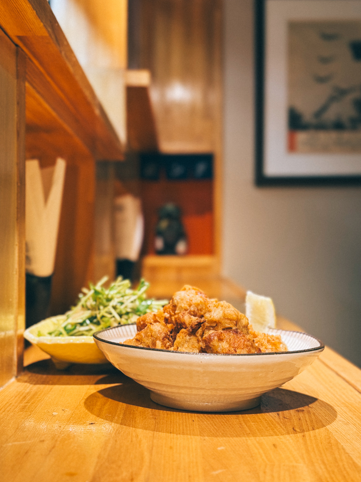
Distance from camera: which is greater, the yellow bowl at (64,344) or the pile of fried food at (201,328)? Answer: the yellow bowl
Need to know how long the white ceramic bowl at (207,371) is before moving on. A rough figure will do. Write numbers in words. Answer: one hundred seventy millimetres
